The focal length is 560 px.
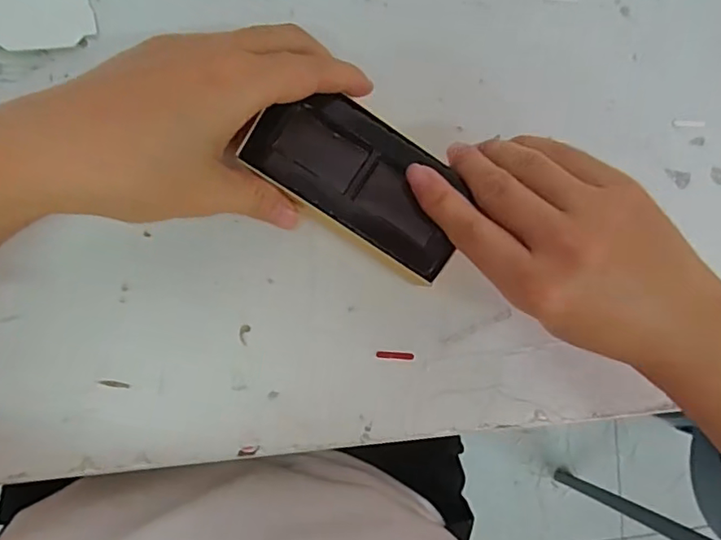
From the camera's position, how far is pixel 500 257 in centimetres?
21.2

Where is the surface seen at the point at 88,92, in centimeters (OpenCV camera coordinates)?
(-9.3, -6.1, 19.1)

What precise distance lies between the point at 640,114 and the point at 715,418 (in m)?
0.157

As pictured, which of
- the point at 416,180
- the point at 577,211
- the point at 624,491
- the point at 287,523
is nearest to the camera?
the point at 577,211

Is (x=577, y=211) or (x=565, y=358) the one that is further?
(x=565, y=358)

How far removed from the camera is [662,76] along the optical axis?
30.0 cm

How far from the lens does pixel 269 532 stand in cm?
26.1

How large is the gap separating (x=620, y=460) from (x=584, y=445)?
7.0 centimetres

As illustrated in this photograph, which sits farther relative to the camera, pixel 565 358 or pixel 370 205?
pixel 565 358

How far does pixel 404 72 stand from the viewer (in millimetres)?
279

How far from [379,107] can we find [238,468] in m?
0.207

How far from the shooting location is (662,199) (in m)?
0.300

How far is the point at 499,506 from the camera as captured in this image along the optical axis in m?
1.083

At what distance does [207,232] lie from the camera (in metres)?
0.265

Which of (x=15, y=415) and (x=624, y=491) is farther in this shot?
(x=624, y=491)

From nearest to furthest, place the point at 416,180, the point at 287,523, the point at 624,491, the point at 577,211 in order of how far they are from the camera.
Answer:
the point at 577,211
the point at 416,180
the point at 287,523
the point at 624,491

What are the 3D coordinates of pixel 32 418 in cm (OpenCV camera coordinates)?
(-14.8, 6.7, 25.4)

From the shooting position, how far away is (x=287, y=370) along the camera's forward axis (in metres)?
0.271

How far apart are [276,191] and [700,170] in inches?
9.06

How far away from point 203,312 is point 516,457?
3.182 feet

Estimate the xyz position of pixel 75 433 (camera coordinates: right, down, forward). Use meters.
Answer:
(-0.129, 0.074, 0.255)

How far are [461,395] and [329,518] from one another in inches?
3.61

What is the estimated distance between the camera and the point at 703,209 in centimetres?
30.5
